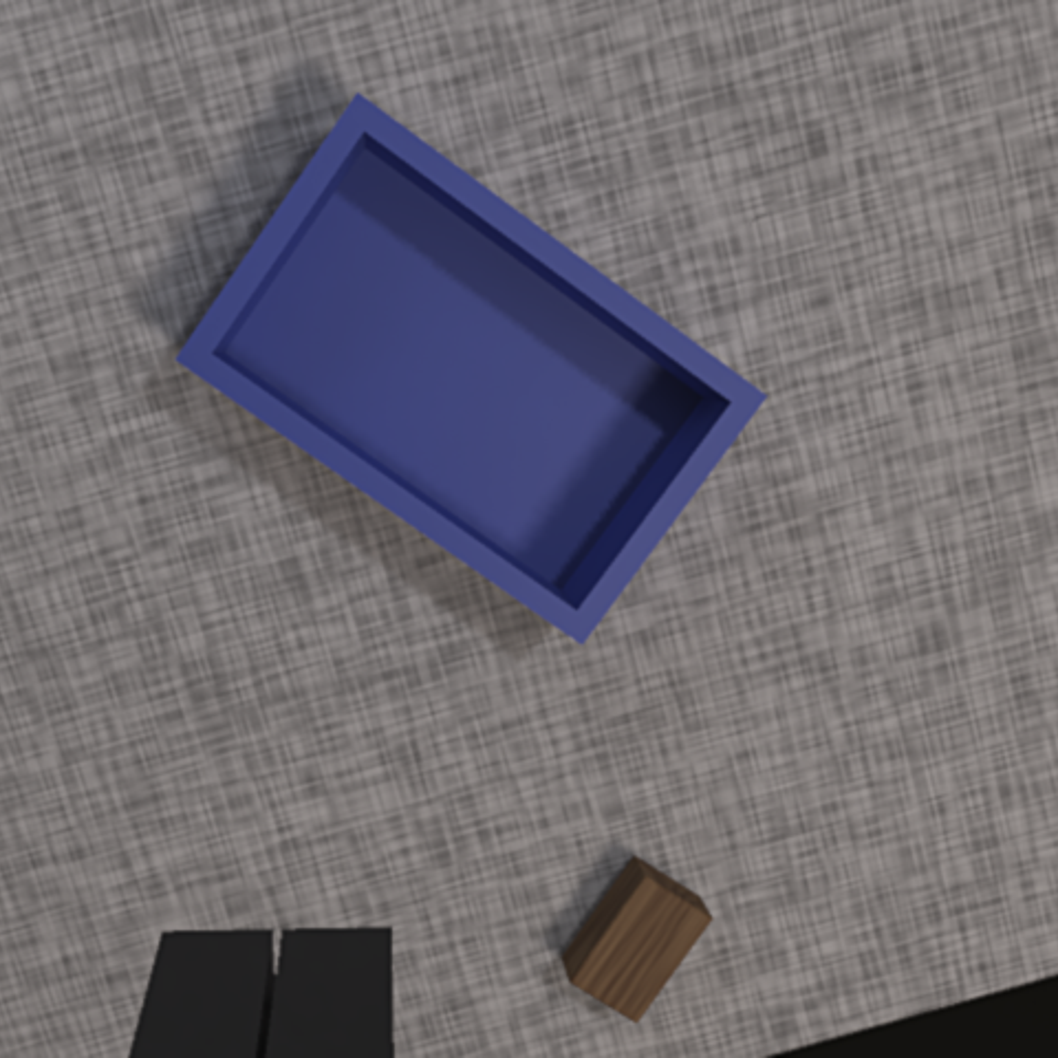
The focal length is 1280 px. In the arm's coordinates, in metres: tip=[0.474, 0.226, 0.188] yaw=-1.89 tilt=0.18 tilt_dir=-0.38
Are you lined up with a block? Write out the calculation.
Block: pixel (635, 940)
Spot straight below the gripper: (346, 528)
Offset right in the image ≈ 0.083 m
Offset up in the image ≈ -0.122 m
Image right, in the arm's axes = (cos(yaw), sin(yaw)) = (cos(-1.89), sin(-1.89)) = (-0.314, -0.949)
Image up, in the arm's axes = (-sin(yaw), cos(yaw)) = (0.949, -0.314)
Move = offset right × image right + offset up × image up = 0.083 × (-0.314, -0.949) + (-0.122) × (0.949, -0.314) = (-0.142, -0.040) m
Goal = tip + move = (0.474, 0.226) + (-0.142, -0.040) = (0.332, 0.186) m
Distance to move = √((-0.142)² + (-0.040)²) = 0.148 m
Lined up (within 0.02 m)? 0.148 ≥ 0.02, so no
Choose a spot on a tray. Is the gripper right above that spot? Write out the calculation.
Tray: pixel (470, 371)
Spot straight below the gripper: (346, 528)
Offset right in the image ≈ 0.036 m
Offset up in the image ≈ 0.044 m
Image right, in the arm's axes = (cos(yaw), sin(yaw)) = (cos(-1.89), sin(-1.89)) = (-0.314, -0.949)
Image up, in the arm's axes = (-sin(yaw), cos(yaw)) = (0.949, -0.314)
Move = offset right × image right + offset up × image up = 0.036 × (-0.314, -0.949) + 0.044 × (0.949, -0.314) = (0.030, -0.048) m
Goal = tip + move = (0.474, 0.226) + (0.030, -0.048) = (0.504, 0.178) m
Distance to move = √(0.030² + (-0.048)²) = 0.057 m
Lined up (within 0.02 m)? 0.057 ≥ 0.02, so no
